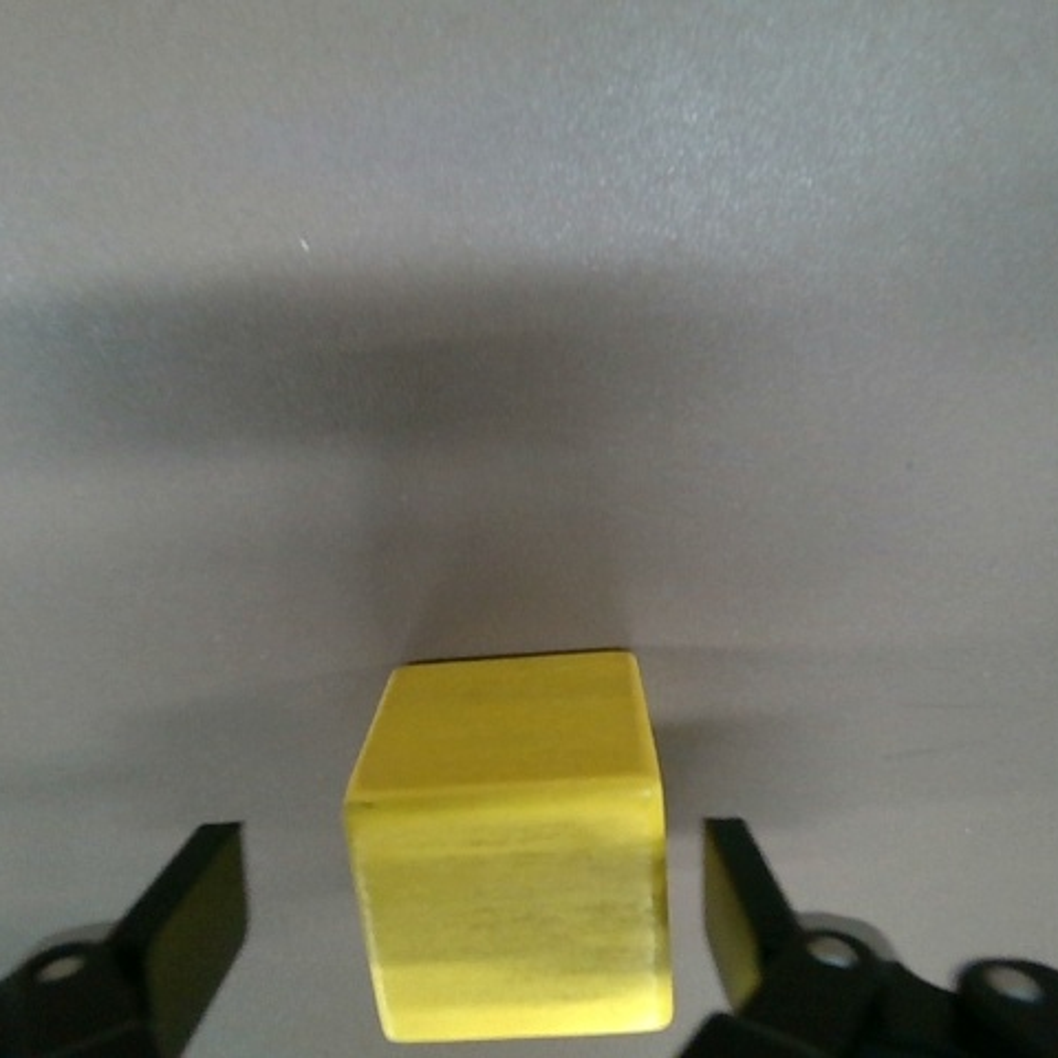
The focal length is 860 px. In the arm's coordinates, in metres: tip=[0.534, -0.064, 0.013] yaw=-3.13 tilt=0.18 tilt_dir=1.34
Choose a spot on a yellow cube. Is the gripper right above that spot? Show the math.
Yellow cube: at (503, 805)
Spot straight below the gripper: (473, 842)
Gap right in the picture ~ 0.007 m
Gap up in the picture ~ 0.026 m
Picture right, in the arm's axes = (cos(yaw), sin(yaw)) = (cos(-3.13), sin(-3.13)) = (-1.000, -0.012)
Picture up, in the arm's axes = (-sin(yaw), cos(yaw)) = (0.012, -1.000)
Move = gap right * picture right + gap up * picture up = 0.007 * (-1.000, -0.012) + 0.026 * (0.012, -1.000) = (-0.007, -0.026) m
New position = tip + move = (0.534, -0.064) + (-0.007, -0.026) = (0.527, -0.090) m
Distance to move = sqrt((-0.007)**2 + (-0.026)**2) = 0.027 m
Lined up (within 0.02 m)? 0.027 >= 0.02, so no
